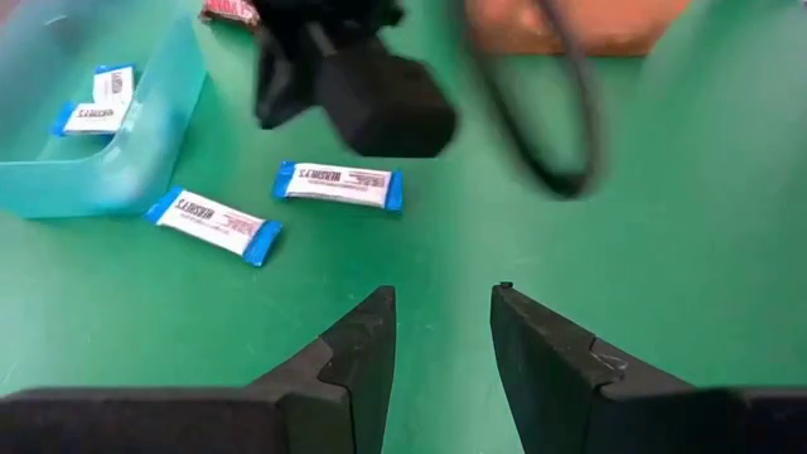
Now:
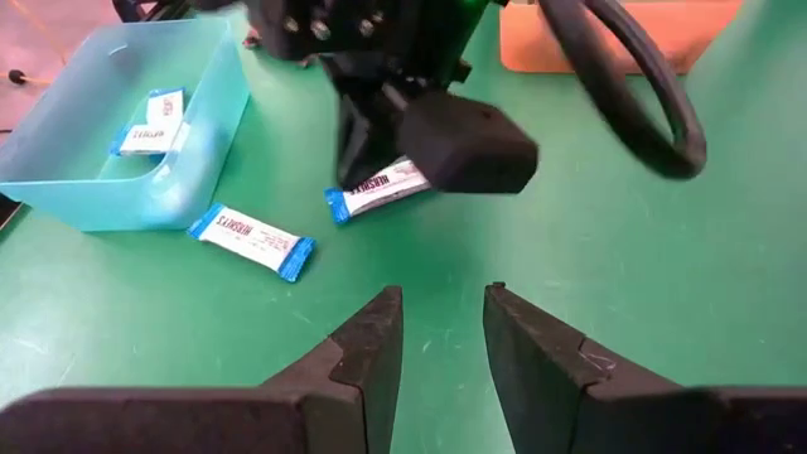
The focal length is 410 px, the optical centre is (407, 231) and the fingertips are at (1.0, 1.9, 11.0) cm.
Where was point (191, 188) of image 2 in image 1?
[145, 171]
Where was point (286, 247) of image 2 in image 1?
[251, 231]
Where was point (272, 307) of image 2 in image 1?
[239, 293]
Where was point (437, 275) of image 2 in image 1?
[404, 255]
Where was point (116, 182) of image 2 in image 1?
[61, 164]
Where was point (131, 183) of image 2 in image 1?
[78, 166]
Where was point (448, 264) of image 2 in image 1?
[415, 244]
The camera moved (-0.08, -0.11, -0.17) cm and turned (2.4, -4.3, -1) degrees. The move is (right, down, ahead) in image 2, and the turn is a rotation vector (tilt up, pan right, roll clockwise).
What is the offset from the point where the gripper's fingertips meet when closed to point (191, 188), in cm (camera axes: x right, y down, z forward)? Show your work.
In image 1: (145, 171)
Lens distortion: small
With the camera's turn undone = (145, 171) rotated by (-2.4, 4.3, 1) degrees = (189, 187)
Parallax in x = 189 − 191 = -2 px, too small to triangulate
Estimated depth ≈ 29.4 cm
Right of the camera = (x − centre x) × depth ÷ focal length = (191 − 407) × 29.4 ÷ 410 = -15.5 cm
Down from the camera = (y − centre y) × depth ÷ focal length = (188 − 231) × 29.4 ÷ 410 = -3.1 cm
Offset = (right, down, depth) − fingertips = (-15.5, -3.1, 29.4) − (1.0, 1.9, 11.0) = (-16.5, -5.0, 18.4) cm
Would the fingertips close on that exact spot? no
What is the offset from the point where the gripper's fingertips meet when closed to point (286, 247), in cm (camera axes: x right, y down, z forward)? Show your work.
In image 1: (251, 231)
Lens distortion: small
With the camera's turn undone = (251, 231) rotated by (-2.4, 4.3, 1) degrees = (285, 246)
Parallax in x = 285 − 286 = -1 px, too small to triangulate
Estimated depth ≈ 28.2 cm
Right of the camera = (x − centre x) × depth ÷ focal length = (286 − 407) × 28.2 ÷ 410 = -8.3 cm
Down from the camera = (y − centre y) × depth ÷ focal length = (247 − 231) × 28.2 ÷ 410 = 1.1 cm
Offset = (right, down, depth) − fingertips = (-8.3, 1.1, 28.2) − (1.0, 1.9, 11.0) = (-9.3, -0.8, 17.2) cm
Would the fingertips close on that exact spot? no
